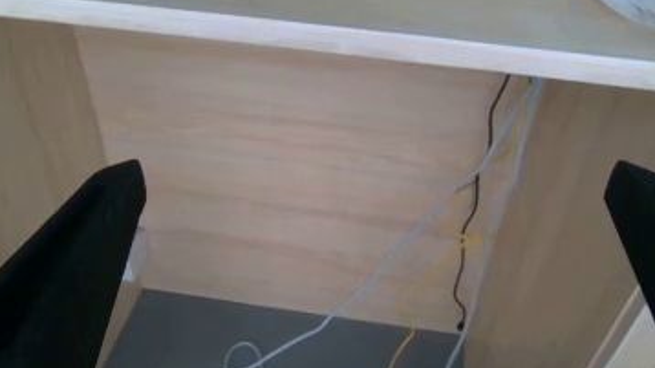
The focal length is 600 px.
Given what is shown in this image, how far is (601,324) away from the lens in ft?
1.818

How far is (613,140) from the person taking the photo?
576 mm

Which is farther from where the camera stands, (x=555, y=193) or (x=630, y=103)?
(x=555, y=193)

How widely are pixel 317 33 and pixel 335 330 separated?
3.148 ft

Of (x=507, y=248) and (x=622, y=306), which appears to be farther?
(x=507, y=248)

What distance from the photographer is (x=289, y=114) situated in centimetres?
95.8

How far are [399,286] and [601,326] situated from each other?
0.628 metres

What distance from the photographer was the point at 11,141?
0.817 meters

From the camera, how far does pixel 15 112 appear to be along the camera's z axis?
0.816 metres

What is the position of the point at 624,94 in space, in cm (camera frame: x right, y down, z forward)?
(27.9, -8.3, 56.3)

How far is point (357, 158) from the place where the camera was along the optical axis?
3.267 ft

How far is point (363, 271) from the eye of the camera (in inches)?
46.11

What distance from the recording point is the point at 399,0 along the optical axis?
0.395 meters

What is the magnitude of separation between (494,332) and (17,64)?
794 millimetres

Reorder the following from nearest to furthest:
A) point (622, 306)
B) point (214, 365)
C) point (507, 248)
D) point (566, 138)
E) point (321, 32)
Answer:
point (321, 32), point (622, 306), point (566, 138), point (507, 248), point (214, 365)

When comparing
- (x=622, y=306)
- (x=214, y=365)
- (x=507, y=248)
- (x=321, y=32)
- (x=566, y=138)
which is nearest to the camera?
(x=321, y=32)

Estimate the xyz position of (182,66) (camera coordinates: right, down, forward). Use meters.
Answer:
(-0.220, -0.177, 0.929)

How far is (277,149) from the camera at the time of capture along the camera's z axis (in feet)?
3.309

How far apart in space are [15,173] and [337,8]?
2.081 ft

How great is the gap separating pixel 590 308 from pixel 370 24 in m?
0.385

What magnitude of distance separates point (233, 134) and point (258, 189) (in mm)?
119

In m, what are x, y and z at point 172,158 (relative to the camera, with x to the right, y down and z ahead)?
(-0.265, -0.043, 1.049)

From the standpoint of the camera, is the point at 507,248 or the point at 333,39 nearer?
the point at 333,39
